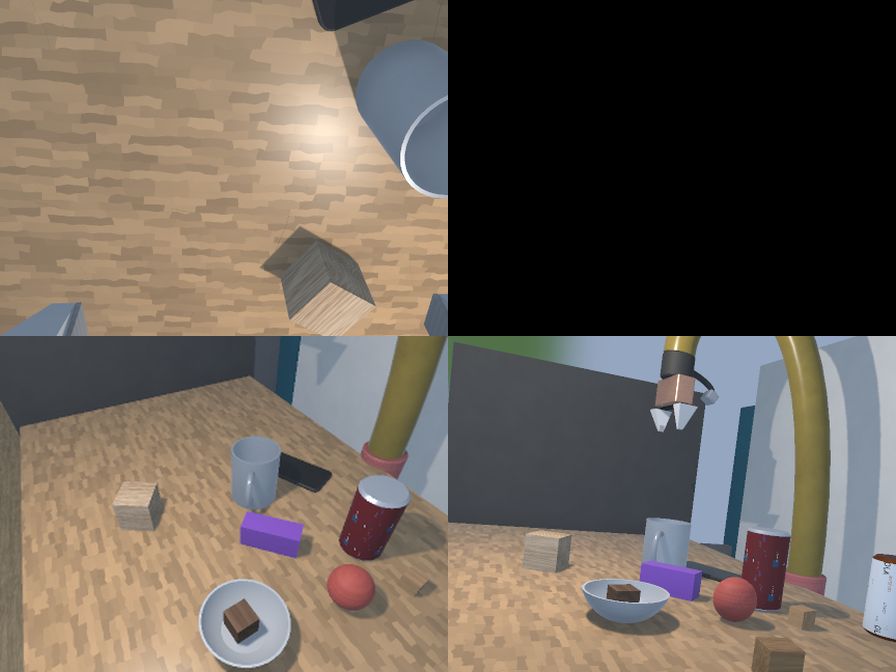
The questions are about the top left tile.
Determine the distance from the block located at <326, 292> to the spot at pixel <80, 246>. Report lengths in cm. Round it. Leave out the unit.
24
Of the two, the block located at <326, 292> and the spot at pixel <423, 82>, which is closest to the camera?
spot at pixel <423, 82>
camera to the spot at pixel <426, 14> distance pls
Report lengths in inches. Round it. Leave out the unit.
14
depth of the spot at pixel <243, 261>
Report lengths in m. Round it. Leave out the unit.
0.48
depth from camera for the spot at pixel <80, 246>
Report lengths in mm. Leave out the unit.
464
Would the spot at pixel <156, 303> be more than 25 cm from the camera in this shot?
yes
